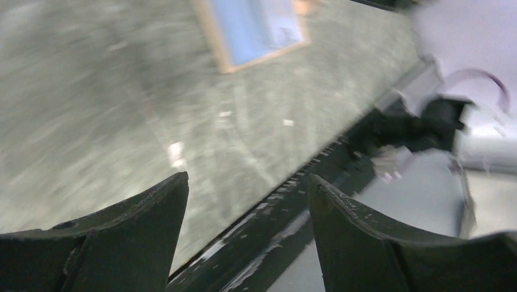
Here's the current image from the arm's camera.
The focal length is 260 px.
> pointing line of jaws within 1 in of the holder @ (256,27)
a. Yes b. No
b. No
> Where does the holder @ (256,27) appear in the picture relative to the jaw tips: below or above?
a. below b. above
b. above
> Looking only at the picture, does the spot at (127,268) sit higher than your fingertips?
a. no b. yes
a. no
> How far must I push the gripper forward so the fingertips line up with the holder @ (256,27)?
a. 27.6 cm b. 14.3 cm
a. 27.6 cm
